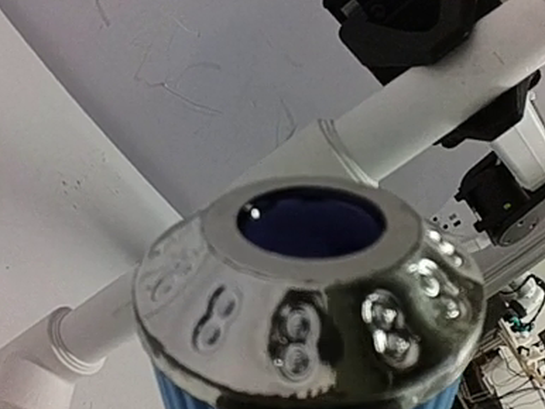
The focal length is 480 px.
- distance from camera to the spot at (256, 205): 3 inches.
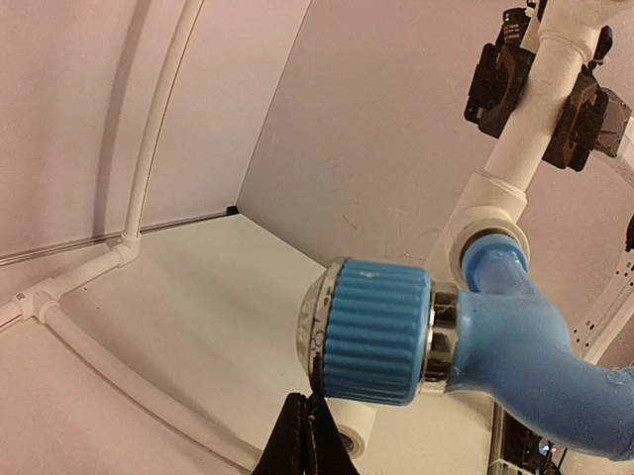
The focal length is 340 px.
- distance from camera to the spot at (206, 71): 23 inches.
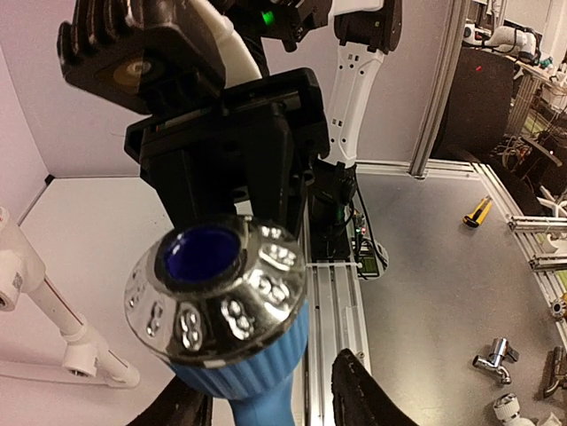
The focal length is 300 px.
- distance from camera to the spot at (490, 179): 28 inches.
